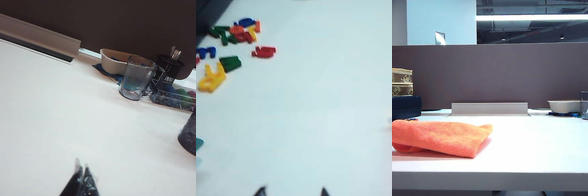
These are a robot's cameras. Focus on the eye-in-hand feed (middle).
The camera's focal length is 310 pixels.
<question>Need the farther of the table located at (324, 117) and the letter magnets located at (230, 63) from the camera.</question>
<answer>The letter magnets, by depth.</answer>
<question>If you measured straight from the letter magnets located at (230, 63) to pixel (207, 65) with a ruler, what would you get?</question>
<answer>It comes to 28 mm.</answer>
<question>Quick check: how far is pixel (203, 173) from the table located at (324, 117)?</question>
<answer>The distance is about 122 mm.</answer>
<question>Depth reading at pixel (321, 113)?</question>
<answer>319 mm.</answer>
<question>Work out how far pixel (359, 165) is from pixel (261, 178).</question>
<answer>roughly 83 mm</answer>
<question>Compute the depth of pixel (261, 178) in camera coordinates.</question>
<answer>The depth is 263 mm.</answer>
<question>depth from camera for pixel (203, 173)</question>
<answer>Approximately 272 mm.</answer>
